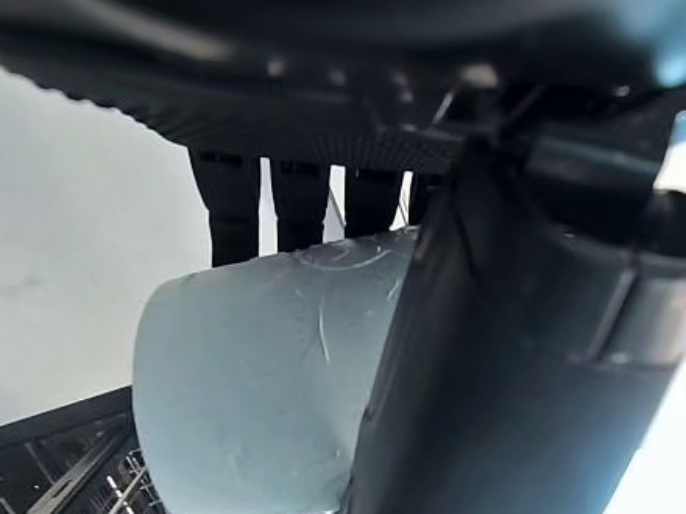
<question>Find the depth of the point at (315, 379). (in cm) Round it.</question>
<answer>Approximately 10 cm.</answer>
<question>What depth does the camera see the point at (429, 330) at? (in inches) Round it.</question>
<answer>Approximately 2 in.</answer>
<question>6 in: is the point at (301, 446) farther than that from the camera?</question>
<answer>no</answer>
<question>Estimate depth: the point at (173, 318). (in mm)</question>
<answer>108 mm, roughly.</answer>
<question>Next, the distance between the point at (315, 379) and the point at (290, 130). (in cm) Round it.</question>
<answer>Roughly 5 cm.</answer>
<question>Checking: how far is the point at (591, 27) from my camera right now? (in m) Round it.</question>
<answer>Roughly 0.04 m.</answer>
